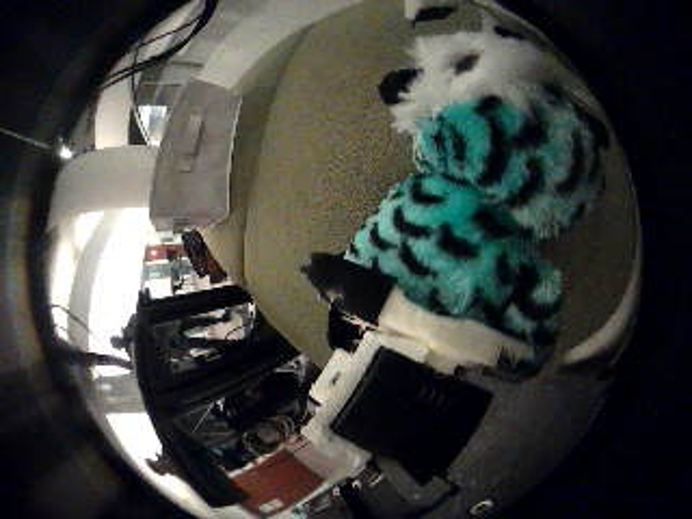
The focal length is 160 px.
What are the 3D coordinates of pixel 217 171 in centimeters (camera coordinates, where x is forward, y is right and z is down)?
(25.3, -25.4, -16.9)

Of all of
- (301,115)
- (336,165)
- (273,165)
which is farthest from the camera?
(273,165)

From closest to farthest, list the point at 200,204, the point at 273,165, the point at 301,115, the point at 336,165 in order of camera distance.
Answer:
1. the point at 336,165
2. the point at 301,115
3. the point at 273,165
4. the point at 200,204

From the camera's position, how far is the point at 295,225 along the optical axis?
0.17 metres

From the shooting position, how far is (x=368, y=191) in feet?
0.39

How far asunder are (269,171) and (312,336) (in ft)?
0.74

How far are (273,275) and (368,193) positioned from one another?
17.0 centimetres

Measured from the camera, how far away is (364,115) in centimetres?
11.1

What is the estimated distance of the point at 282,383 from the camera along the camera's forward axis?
0.42 metres

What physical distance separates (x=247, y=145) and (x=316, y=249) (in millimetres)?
264

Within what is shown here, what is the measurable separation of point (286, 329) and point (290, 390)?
0.39 meters

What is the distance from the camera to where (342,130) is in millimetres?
126

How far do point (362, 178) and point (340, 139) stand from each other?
0.157 feet

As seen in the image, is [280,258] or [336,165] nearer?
[336,165]

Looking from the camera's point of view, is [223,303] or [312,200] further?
[223,303]

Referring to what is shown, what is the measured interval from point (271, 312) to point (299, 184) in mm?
198

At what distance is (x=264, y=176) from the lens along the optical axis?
0.674ft

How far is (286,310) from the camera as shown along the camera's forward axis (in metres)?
0.21

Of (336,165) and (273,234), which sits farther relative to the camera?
(273,234)

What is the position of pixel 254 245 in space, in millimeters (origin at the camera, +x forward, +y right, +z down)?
(244, -143, -16)

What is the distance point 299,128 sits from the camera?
0.517 ft

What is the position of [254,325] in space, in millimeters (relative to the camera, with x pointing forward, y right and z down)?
(498, -309, 247)

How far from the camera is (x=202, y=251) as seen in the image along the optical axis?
1.01 metres
